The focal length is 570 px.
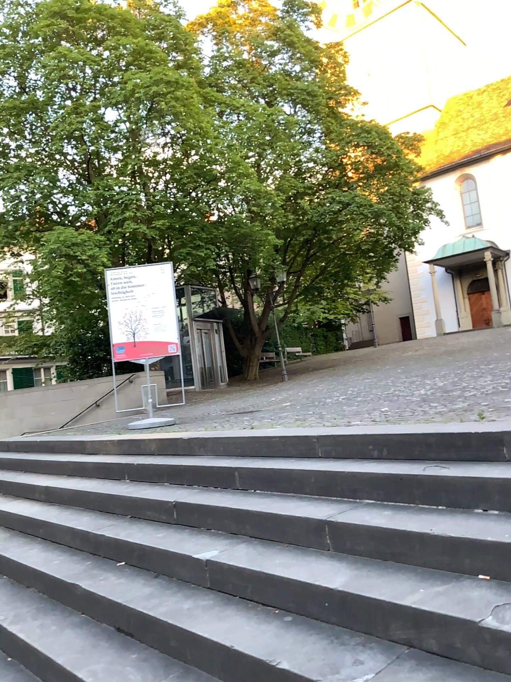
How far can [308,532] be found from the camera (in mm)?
2705

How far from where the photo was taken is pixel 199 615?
96.6 inches

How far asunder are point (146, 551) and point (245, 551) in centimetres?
74

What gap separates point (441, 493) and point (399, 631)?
755mm

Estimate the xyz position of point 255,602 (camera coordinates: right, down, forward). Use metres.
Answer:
(0.01, 1.18, 2.50)

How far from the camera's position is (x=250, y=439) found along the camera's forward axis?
13.7ft

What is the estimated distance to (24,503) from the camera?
470cm

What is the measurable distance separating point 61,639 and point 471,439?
7.34ft

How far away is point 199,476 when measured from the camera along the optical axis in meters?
4.05

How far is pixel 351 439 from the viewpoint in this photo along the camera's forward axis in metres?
3.38

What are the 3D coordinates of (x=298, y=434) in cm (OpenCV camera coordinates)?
(30, 68, 383)

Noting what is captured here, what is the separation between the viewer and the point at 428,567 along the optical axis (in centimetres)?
222

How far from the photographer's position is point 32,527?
4.34 m

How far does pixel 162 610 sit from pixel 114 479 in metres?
2.27

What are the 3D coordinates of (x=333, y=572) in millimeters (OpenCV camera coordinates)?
(323, 984, 2330)

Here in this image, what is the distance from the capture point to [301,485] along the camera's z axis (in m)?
3.28

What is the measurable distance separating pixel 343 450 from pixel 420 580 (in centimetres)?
132
